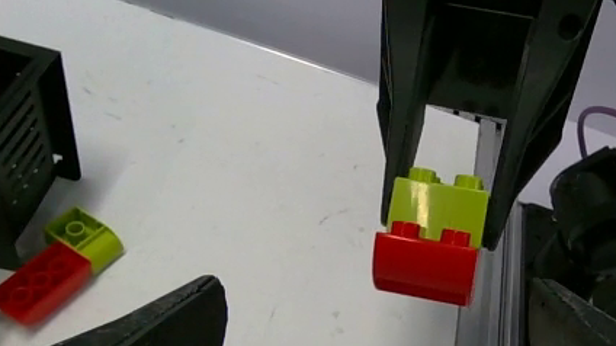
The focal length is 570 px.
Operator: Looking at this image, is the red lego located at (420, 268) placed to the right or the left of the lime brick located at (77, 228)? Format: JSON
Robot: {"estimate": "right"}
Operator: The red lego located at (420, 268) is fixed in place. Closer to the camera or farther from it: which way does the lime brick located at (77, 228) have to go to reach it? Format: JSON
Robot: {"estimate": "closer"}
